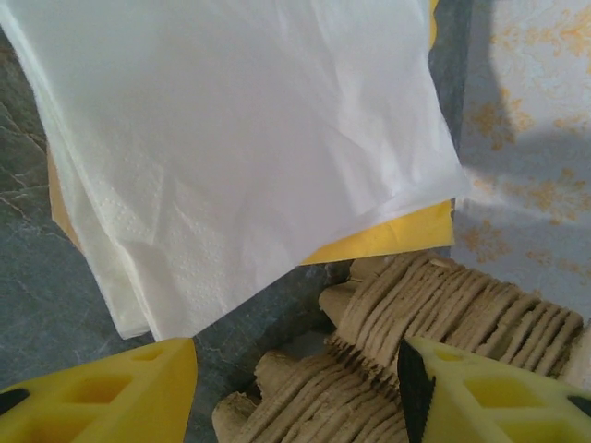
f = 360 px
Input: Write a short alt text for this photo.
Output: White napkins and brown ridged stacks between yellow gripper fingers
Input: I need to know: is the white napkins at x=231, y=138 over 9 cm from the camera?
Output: yes
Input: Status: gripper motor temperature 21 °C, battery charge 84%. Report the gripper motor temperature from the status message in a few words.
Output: 21 °C
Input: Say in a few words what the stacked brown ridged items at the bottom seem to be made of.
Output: Molded paper pulp or cardboard
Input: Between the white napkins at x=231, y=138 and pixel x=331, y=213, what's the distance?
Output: approximately 6.4 cm
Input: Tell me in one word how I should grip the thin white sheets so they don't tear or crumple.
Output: Gently
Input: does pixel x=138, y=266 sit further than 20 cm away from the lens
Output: no
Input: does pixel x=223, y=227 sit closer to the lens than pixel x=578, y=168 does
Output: yes
